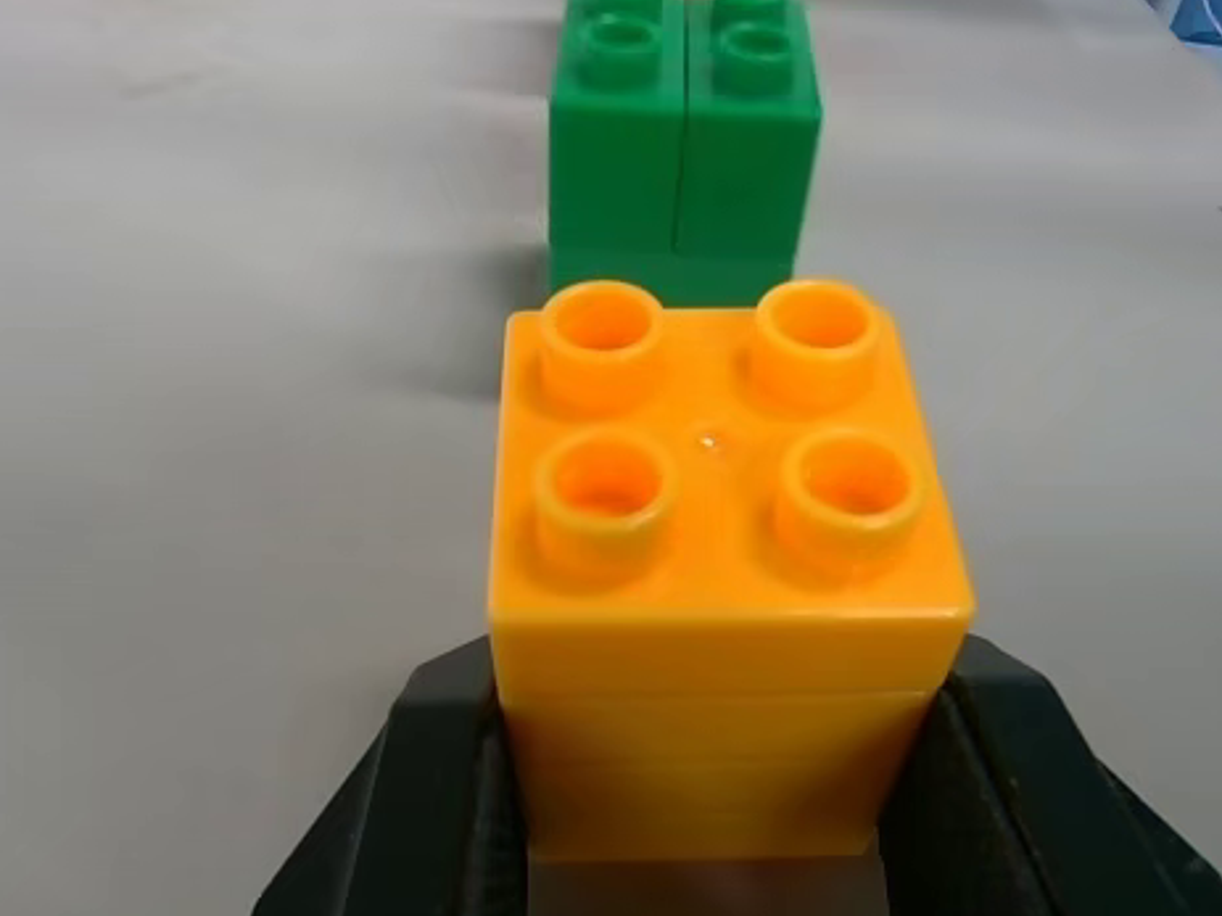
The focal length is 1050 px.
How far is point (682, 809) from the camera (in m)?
0.091
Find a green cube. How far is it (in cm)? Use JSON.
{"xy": [753, 106], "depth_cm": 11.7}
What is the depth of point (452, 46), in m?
0.192
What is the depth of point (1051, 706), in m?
0.076
